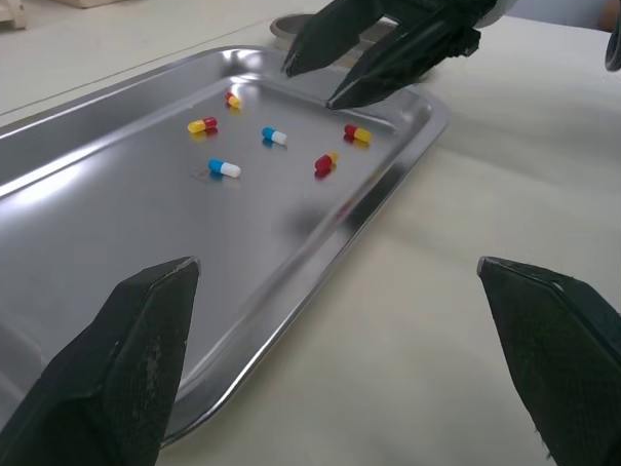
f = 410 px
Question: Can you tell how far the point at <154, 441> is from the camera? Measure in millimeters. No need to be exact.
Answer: 71 mm from the camera.

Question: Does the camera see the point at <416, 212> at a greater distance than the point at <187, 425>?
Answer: yes

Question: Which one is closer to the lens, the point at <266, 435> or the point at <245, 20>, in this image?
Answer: I'd say the point at <266, 435>.

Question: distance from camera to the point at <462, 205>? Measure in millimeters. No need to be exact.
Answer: Looks like 238 mm.

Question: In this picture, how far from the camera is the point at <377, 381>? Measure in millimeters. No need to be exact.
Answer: About 152 mm from the camera.

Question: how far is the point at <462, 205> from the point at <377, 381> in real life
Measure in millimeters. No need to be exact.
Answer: The distance is about 129 mm.

